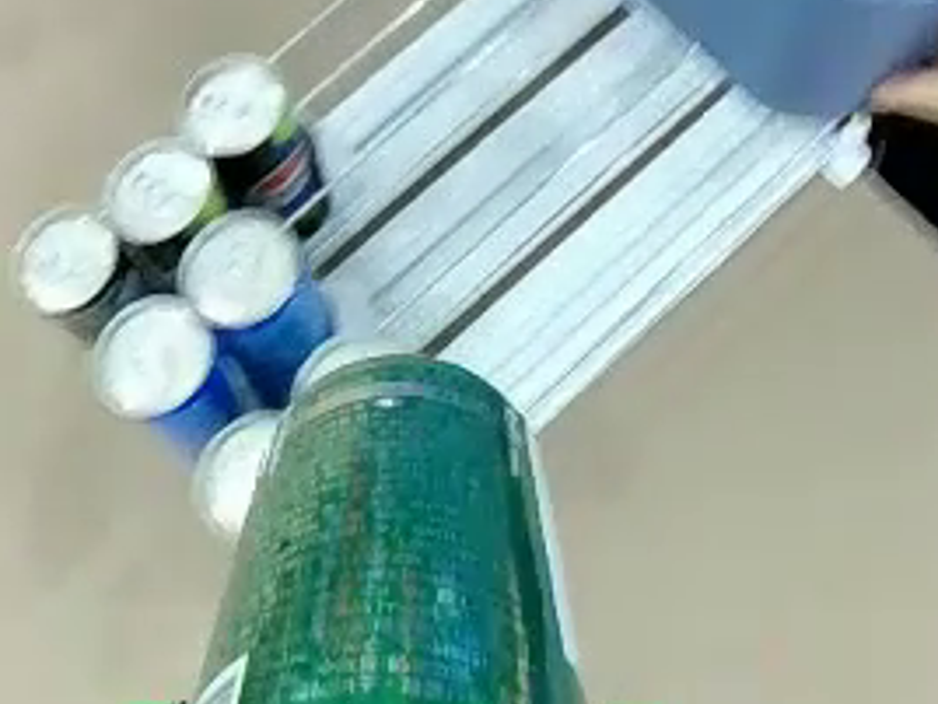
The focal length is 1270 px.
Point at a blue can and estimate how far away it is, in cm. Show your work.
Pixel: (246, 285)
Opposite edges: (218, 337), (305, 272)
Span in pixels = √((305 - 218)² + (337 - 272)²) = 109 px
Physical span ≈ 4.6 cm
Distance = focal length · physical span / span in pixels = 1270 · 4.6 / 109 = 53.6 cm
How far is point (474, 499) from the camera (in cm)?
16.3
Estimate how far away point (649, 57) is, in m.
0.68
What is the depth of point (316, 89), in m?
0.71
